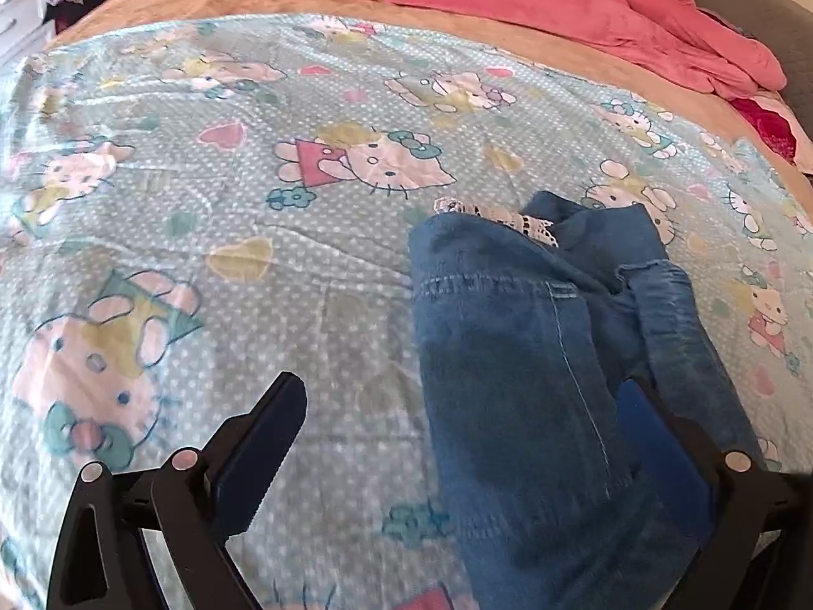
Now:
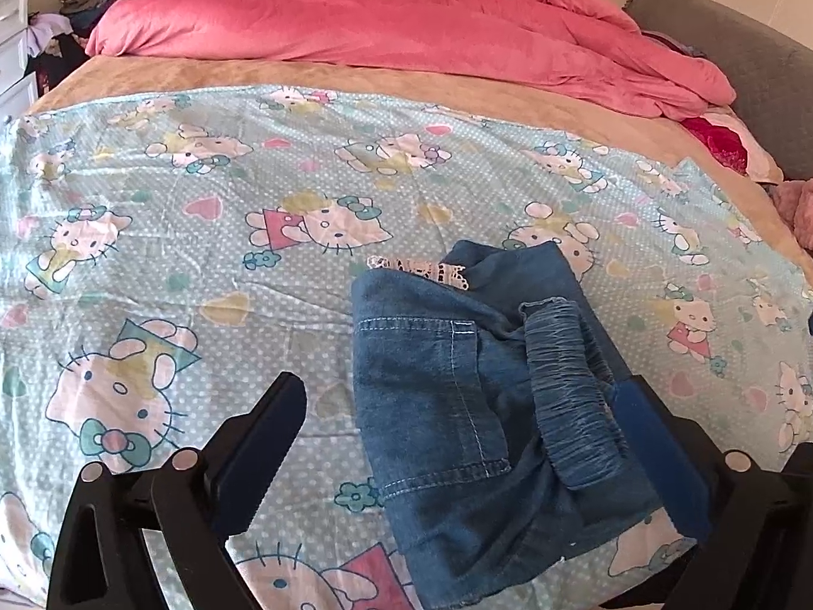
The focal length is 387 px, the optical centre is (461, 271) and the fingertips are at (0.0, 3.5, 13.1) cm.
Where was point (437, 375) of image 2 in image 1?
[539, 345]
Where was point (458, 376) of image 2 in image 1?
[568, 346]
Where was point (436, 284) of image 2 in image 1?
[523, 237]
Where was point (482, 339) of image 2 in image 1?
[590, 303]
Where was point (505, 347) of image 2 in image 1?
[614, 313]
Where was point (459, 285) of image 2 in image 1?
[548, 242]
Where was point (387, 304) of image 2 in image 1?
[463, 257]
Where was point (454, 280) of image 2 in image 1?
[541, 236]
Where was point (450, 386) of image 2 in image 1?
[557, 358]
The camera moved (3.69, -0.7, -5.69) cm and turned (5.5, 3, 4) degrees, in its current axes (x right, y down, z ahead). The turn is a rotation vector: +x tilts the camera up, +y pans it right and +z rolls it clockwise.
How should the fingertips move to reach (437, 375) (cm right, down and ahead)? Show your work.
Match in image 1: (539, 345)
Lens distortion: small
With the camera's turn undone = (539, 345) rotated by (-5.5, -3, -4) degrees = (526, 378)
Parallax in x = 526 − 437 = 89 px
Pixels from centre = 526 − 461 = 65 px
Depth = (focal length × move right − pixels from centre × move ahead) / parallax = (387 × 3.69 − 65 × (-5.69)) / 89 = (1428.03 − (-369.85)) / 89 = 1797.88 / 89 = 20.2 cm
Right of the camera ≈ -1.3 cm
Down from the camera ≈ 5.6 cm
From the fingertips = (right, down, depth) − fingertips = (-1.3, 5.6, 20.2) − (0.0, 3.5, 13.1) = (-1.3, 2.1, 7.1) cm
Would closing now pinch that exact spot? no
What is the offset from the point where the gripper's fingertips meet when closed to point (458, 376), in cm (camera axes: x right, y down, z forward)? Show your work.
Match in image 1: (568, 346)
Lens distortion: small
With the camera's turn undone = (568, 346) rotated by (-5.5, -3, -4) degrees = (555, 377)
Parallax in x = 555 − 458 = 97 px
Pixels from centre = 555 − 461 = 94 px
Depth = (focal length × move right − pixels from centre × move ahead) / parallax = (387 × 3.69 − 94 × (-5.69)) / 97 = (1428.03 − (-534.86)) / 97 = 1962.89 / 97 = 20.2 cm
Right of the camera = (x − centre x) × depth / focal length = (458 − 461) × 20.2 / 387 = -0.2 cm
Down from the camera = (y − centre y) × depth / focal length = (376 − 271) × 20.2 / 387 = 5.5 cm
From the fingertips = (right, down, depth) − fingertips = (-0.2, 5.5, 20.2) − (0.0, 3.5, 13.1) = (-0.2, 2.0, 7.1) cm
Would closing now pinch that exact spot? no
